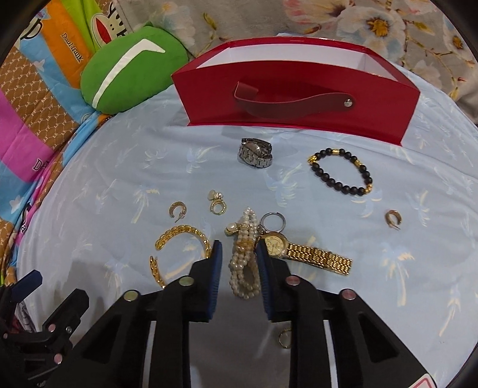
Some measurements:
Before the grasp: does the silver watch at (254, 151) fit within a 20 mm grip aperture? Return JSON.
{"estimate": false}

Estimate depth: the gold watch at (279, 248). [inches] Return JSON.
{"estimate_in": 5.3}

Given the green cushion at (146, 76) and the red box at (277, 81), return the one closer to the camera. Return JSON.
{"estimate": "red box"}

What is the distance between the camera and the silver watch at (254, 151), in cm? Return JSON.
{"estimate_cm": 18.8}

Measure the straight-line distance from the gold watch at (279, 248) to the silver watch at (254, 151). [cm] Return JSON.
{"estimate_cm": 10.3}

